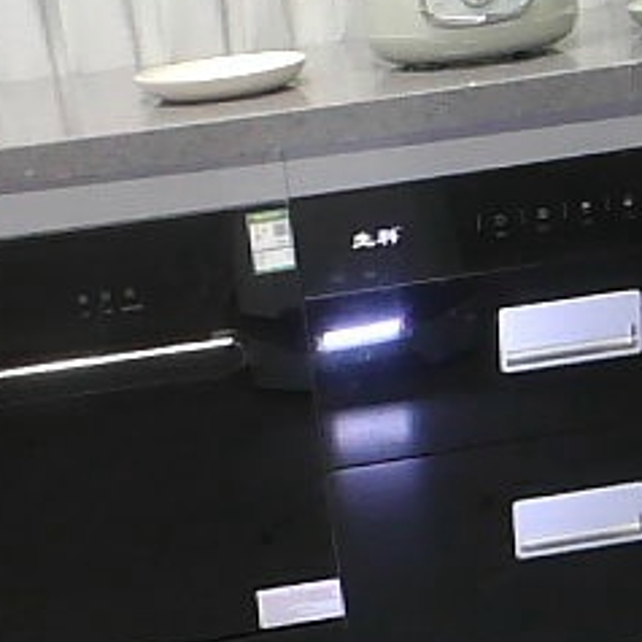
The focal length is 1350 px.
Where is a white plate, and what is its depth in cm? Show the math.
Pixel: (257, 71)
Opposite edges: (145, 88), (300, 66)
Apparent size = sqrt((300 - 145)**2 + (88 - 66)**2) = 157 px
Real size ~ 16.9 cm
Depth = focal length * real size / apparent size = 1350 * 16.9 / 157 = 145.3 cm
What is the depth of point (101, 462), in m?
1.48
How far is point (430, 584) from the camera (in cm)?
159.7
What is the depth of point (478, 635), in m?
1.64
